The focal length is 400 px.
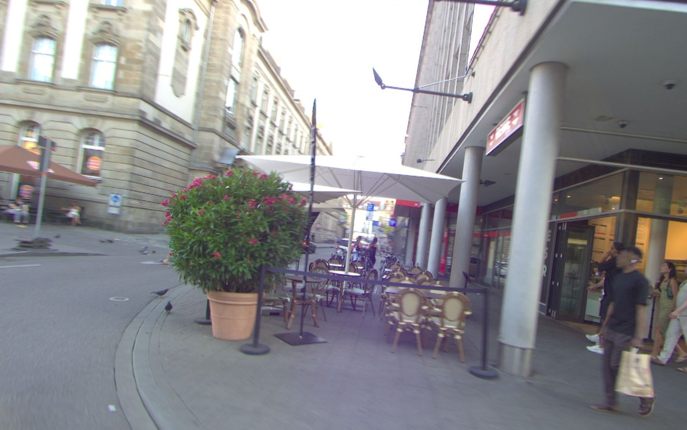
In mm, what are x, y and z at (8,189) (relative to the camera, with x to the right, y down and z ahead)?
(-16428, -1160, 20460)

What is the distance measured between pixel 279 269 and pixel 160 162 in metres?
24.0

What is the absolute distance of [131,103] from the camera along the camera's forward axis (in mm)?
23760

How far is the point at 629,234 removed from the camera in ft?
25.3

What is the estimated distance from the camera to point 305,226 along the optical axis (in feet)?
17.2

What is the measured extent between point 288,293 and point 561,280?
23.7 ft

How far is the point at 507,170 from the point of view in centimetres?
1132

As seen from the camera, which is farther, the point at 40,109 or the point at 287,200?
the point at 40,109

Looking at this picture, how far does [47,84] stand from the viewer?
79.5 feet

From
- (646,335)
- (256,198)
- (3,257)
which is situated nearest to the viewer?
(646,335)

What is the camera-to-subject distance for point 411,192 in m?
10.2

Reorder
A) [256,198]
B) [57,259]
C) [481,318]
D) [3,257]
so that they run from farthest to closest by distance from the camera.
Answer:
[57,259] → [3,257] → [481,318] → [256,198]

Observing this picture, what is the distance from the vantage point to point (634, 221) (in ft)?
25.3

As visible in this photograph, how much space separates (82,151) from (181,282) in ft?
63.9

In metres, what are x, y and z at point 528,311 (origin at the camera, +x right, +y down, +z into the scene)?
(2.29, 1.14, 4.77)

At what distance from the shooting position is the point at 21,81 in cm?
2382

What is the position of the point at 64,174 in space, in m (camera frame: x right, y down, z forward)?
(-13.84, -1.92, 20.60)

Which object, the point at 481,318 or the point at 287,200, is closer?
the point at 287,200

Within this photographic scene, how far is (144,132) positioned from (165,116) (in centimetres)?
263

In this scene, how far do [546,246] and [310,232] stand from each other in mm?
3056

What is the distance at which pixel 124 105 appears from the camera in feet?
78.1

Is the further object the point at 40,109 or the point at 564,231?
the point at 40,109

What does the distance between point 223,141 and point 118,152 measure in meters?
8.94
